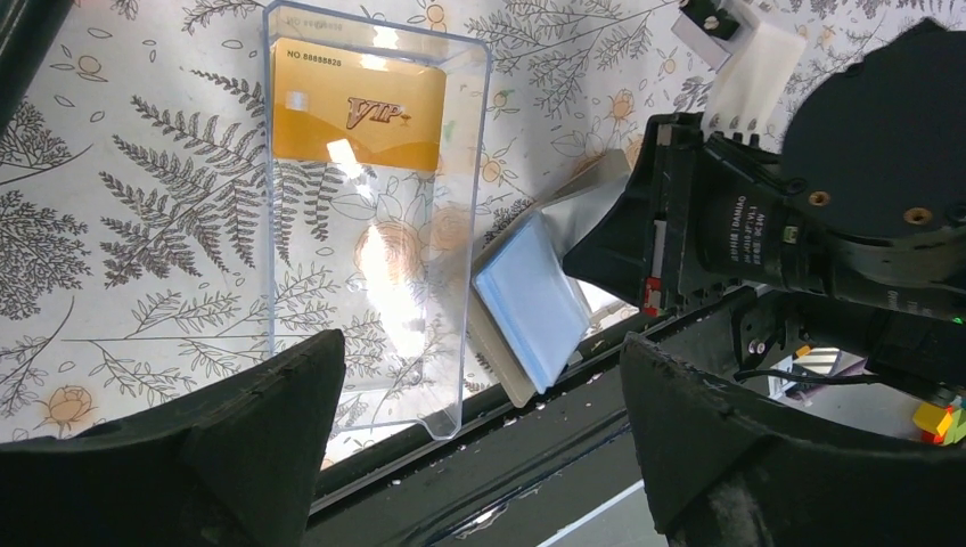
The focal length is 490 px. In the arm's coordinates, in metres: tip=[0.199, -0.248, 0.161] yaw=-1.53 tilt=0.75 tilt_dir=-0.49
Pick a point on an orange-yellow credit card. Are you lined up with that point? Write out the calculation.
Orange-yellow credit card: at (357, 108)
Going straight down, the gripper lands at: (369, 253)
Offset right in the image ≈ -0.006 m
Offset up in the image ≈ 0.077 m
Image right, in the arm's axes = (cos(yaw), sin(yaw)) = (cos(-1.53), sin(-1.53)) = (0.041, -0.999)
Image up, in the arm's axes = (-sin(yaw), cos(yaw)) = (0.999, 0.041)
Move = offset right × image right + offset up × image up = -0.006 × (0.041, -0.999) + 0.077 × (0.999, 0.041) = (0.077, 0.009) m
Target = tip + move = (0.199, -0.248) + (0.077, 0.009) = (0.276, -0.239) m
Length of the move = √(0.077² + 0.009²) = 0.078 m
Lined up (within 0.02 m)? 0.078 ≥ 0.02, so no
